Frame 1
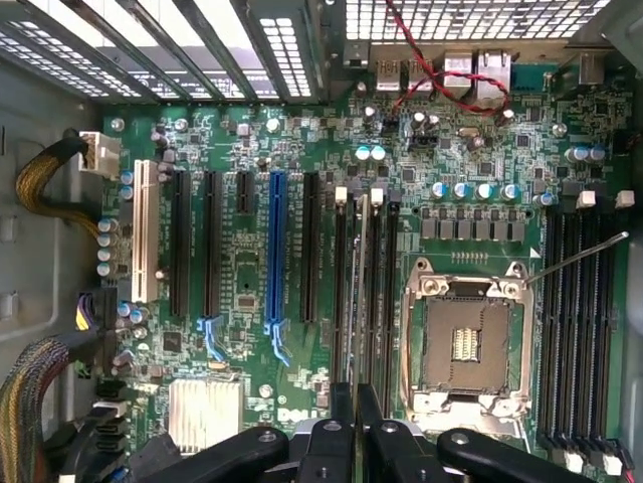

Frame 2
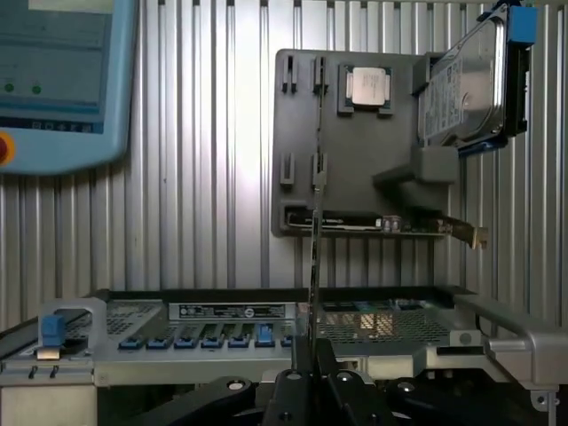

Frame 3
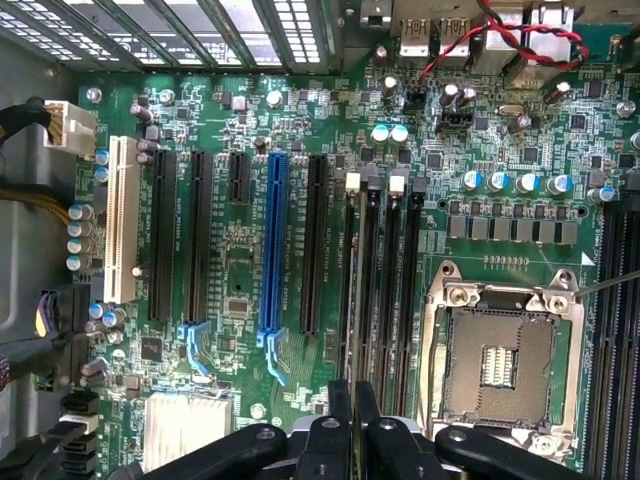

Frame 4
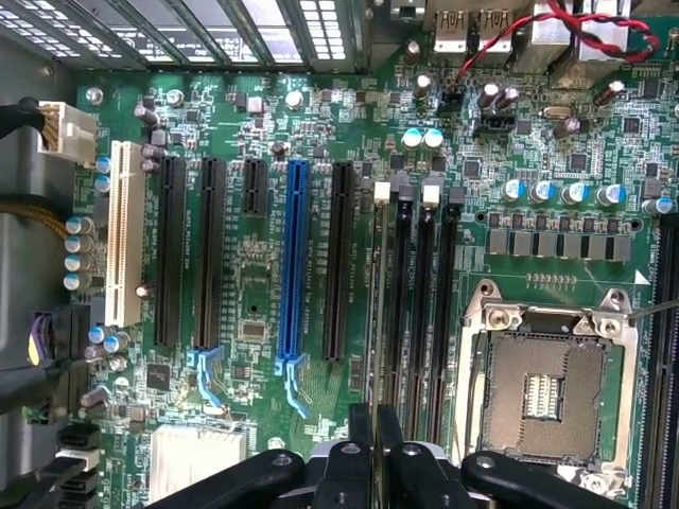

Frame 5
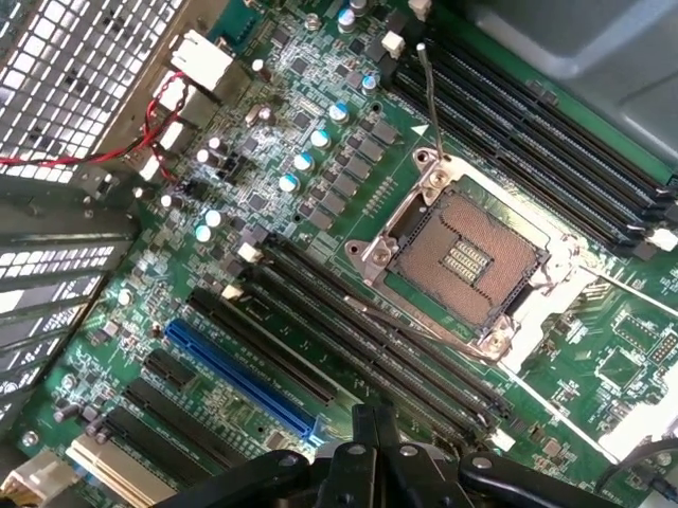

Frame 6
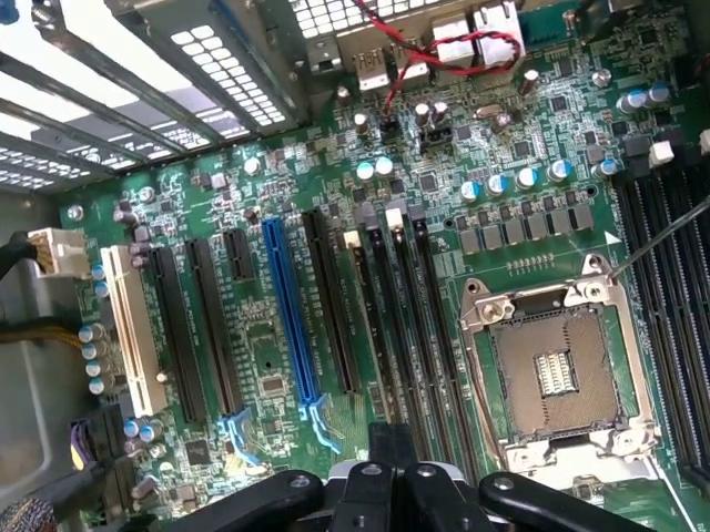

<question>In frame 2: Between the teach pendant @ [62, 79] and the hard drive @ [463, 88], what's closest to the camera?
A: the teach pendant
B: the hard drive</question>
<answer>B</answer>
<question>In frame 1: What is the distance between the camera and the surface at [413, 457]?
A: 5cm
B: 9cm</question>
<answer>B</answer>
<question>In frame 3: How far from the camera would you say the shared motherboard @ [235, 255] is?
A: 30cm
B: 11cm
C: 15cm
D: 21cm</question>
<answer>D</answer>
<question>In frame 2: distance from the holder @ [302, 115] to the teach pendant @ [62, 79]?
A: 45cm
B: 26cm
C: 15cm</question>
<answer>B</answer>
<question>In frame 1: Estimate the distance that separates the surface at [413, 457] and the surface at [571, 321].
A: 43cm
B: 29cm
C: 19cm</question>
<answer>C</answer>
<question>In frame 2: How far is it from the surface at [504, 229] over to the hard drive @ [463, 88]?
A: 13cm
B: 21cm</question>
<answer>B</answer>
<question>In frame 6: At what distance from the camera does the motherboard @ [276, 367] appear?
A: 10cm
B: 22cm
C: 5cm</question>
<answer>B</answer>
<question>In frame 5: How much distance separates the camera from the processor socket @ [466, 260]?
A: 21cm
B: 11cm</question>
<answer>A</answer>
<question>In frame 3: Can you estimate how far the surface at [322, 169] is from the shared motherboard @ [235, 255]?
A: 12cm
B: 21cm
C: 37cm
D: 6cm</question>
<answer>D</answer>
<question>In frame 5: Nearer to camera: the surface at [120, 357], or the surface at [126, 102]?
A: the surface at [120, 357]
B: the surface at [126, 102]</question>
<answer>B</answer>
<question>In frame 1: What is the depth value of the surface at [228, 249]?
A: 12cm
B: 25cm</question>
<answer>B</answer>
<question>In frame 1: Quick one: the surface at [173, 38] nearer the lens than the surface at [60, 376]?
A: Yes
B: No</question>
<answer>A</answer>
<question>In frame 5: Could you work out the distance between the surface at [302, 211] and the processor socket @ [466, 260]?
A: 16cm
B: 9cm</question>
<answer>B</answer>
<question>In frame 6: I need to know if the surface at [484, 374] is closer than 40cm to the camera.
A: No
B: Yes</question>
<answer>B</answer>
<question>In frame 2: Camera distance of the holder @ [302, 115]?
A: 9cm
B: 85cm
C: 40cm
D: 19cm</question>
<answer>C</answer>
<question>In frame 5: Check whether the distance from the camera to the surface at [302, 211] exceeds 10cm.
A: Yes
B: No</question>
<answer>A</answer>
